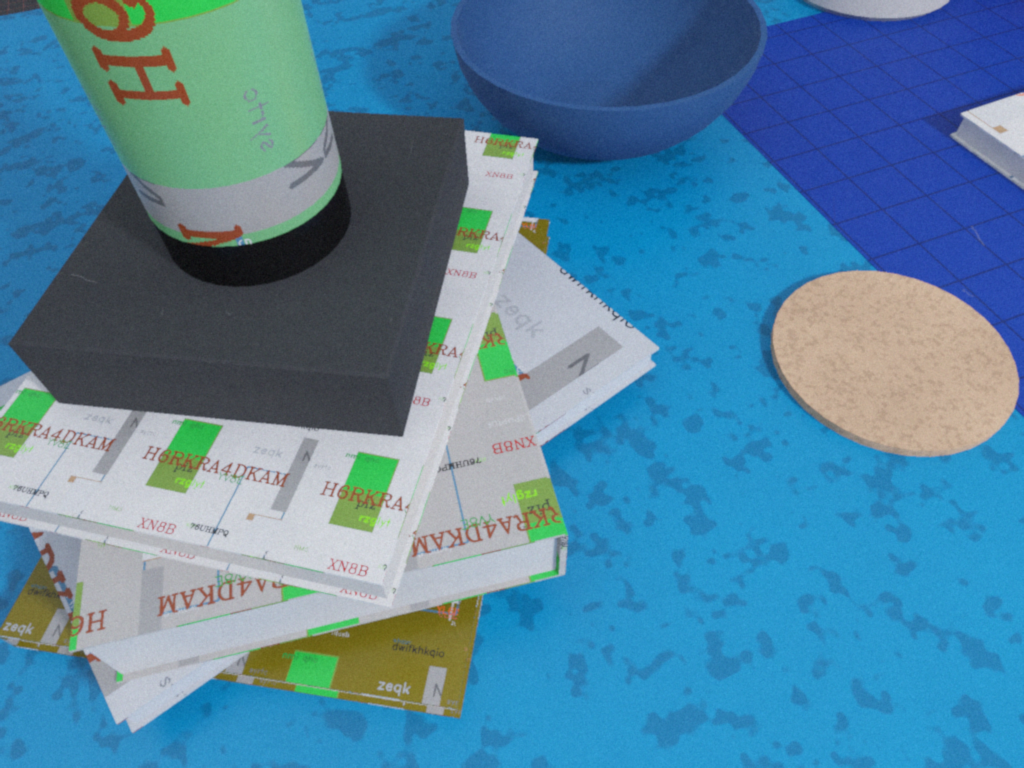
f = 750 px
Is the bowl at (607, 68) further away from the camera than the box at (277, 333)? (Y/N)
Y

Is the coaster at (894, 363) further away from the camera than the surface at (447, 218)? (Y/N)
Y

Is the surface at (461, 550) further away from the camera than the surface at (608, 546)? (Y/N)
N

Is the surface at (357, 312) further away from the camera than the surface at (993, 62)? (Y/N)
N

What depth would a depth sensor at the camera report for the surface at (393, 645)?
about 23.2 cm

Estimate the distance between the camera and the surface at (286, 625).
about 21.8 cm

